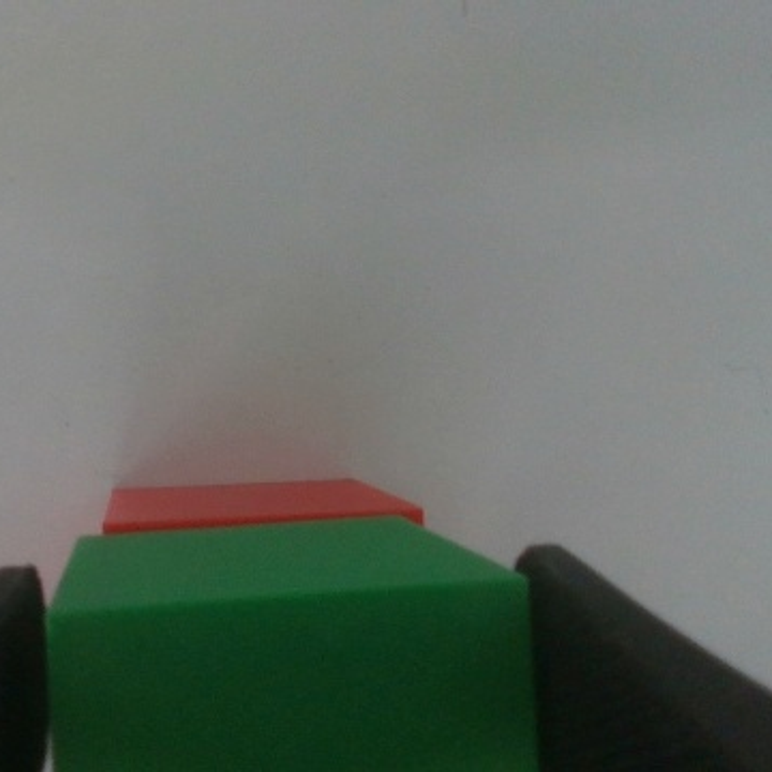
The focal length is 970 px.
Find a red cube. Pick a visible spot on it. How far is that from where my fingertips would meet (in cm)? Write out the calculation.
Where the fingertips would meet: at (300, 624), depth ≈ 11.9 cm
Red cube: at (260, 509), depth ≈ 18.0 cm
Forward = object depth − fingertip depth = 18.0 − 11.9 = 6.1 cm
Right of the fingertips ≈ -0.5 cm
Down from the fingertips ≈ -0.7 cm
Straight-line distance = √(forward² + right² + down²) = √(6.1² + (-0.5)² + (-0.7)²) = 6.2 cm
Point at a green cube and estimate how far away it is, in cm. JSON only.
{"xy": [288, 657], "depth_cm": 10.4}
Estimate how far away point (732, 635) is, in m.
0.207
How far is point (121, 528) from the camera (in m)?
0.173
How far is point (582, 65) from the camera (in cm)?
20.5
